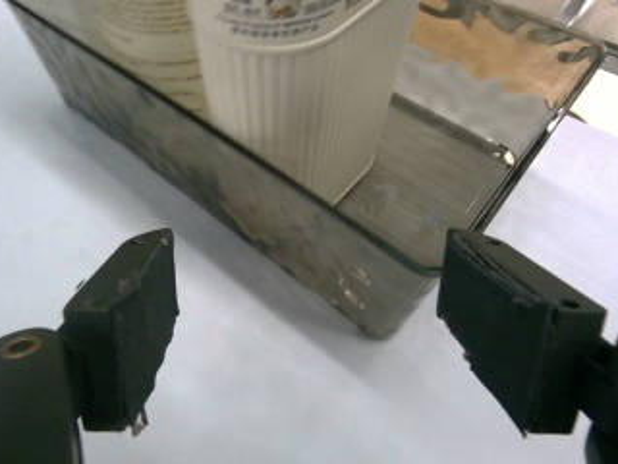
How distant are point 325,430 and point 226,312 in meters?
0.07

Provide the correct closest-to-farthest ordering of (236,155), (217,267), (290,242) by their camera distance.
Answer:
(236,155) < (290,242) < (217,267)

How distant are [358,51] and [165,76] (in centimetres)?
8.2

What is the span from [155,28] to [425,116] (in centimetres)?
17.9

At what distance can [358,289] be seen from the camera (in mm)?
170

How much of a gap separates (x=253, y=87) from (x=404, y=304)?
0.09 metres

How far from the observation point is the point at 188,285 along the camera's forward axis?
0.680 feet

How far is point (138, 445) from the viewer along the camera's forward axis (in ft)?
0.56

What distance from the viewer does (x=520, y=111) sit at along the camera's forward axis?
0.24m

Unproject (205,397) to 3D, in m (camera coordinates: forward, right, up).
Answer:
(0.181, -0.046, -0.073)

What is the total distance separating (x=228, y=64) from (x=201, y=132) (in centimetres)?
4.1

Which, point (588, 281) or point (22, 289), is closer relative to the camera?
point (22, 289)

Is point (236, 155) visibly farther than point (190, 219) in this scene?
No

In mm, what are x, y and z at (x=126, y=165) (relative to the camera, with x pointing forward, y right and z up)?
(244, -110, 40)

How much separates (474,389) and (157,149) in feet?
0.62

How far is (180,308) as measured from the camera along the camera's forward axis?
0.20 metres

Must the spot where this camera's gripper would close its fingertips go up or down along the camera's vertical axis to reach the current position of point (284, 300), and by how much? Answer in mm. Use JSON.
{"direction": "down", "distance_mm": 27}

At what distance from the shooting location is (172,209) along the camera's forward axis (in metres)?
0.23

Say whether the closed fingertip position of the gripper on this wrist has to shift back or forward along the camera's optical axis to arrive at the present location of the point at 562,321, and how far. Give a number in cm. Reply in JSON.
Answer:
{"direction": "back", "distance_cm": 4.3}

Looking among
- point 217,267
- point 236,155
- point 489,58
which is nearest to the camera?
point 236,155

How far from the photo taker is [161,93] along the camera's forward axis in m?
0.17

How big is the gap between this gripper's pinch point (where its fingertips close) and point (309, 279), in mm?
86

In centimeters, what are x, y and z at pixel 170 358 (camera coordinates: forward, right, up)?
(18.9, -6.4, -5.8)

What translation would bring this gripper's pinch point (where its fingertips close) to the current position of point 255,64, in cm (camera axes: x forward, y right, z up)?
(1.2, -1.5, 5.7)

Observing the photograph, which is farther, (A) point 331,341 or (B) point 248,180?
(A) point 331,341

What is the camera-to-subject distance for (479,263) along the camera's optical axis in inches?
3.41

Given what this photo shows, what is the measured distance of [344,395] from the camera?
0.19 meters
